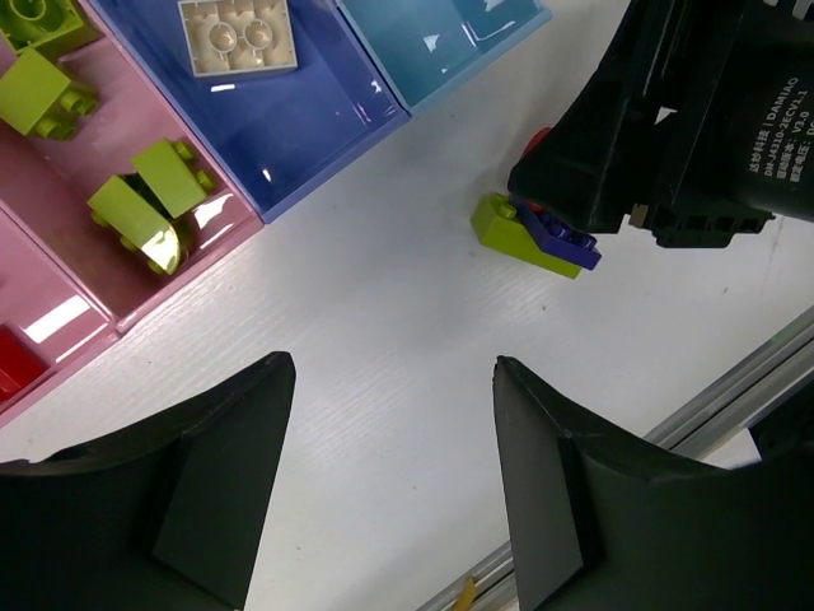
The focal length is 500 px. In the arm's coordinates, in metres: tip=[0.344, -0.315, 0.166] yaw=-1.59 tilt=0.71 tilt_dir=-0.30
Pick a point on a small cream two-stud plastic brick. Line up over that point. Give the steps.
Small cream two-stud plastic brick: pixel (235, 37)
Going straight down, the gripper lands at: (339, 288)
Gap right in the image ≈ -0.047 m
Gap up in the image ≈ 0.123 m
Image right, in the arm's axes = (cos(yaw), sin(yaw)) = (cos(-1.59), sin(-1.59)) = (-0.019, -1.000)
Image up, in the arm's axes = (-sin(yaw), cos(yaw)) = (1.000, -0.019)
Move = gap right * image right + gap up * image up = -0.047 * (-0.019, -1.000) + 0.123 * (1.000, -0.019) = (0.124, 0.045) m
Target = tip + move = (0.344, -0.315) + (0.124, 0.045) = (0.468, -0.270) m
Distance to move = sqrt(0.124^2 + 0.045^2) = 0.132 m
Lined up already (within 0.02 m)? 0.132 >= 0.02, so no
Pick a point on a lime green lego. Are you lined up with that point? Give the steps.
Lime green lego: pixel (43, 102)
Going straight down, the gripper lands at: (339, 288)
Gap right in the image ≈ -0.127 m
Gap up in the image ≈ 0.091 m
Image right, in the arm's axes = (cos(yaw), sin(yaw)) = (cos(-1.59), sin(-1.59)) = (-0.019, -1.000)
Image up, in the arm's axes = (-sin(yaw), cos(yaw)) = (1.000, -0.019)
Move = gap right * image right + gap up * image up = -0.127 * (-0.019, -1.000) + 0.091 * (1.000, -0.019) = (0.093, 0.125) m
Target = tip + move = (0.344, -0.315) + (0.093, 0.125) = (0.437, -0.190) m
Distance to move = sqrt(0.093^2 + 0.125^2) = 0.156 m
Lined up (within 0.02 m)? 0.156 >= 0.02, so no
